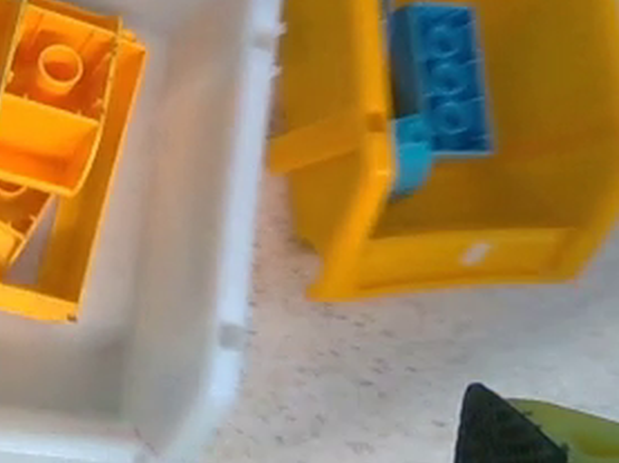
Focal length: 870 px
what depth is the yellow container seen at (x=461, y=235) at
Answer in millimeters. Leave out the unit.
331
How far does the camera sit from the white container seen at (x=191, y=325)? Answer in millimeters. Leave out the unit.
261
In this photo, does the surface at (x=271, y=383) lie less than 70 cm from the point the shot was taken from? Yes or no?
yes
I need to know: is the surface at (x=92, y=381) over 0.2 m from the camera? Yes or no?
yes
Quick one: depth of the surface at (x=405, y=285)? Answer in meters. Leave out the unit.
0.334
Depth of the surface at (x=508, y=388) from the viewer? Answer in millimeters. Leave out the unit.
390
